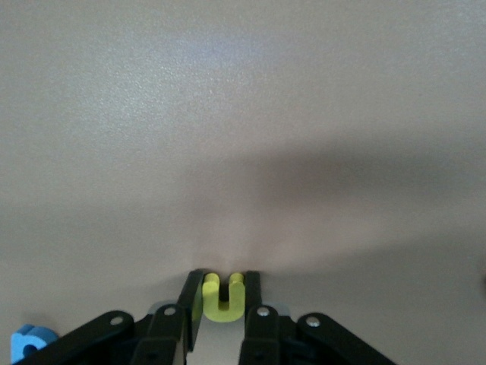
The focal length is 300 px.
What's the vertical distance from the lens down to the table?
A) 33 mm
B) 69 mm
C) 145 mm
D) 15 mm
C

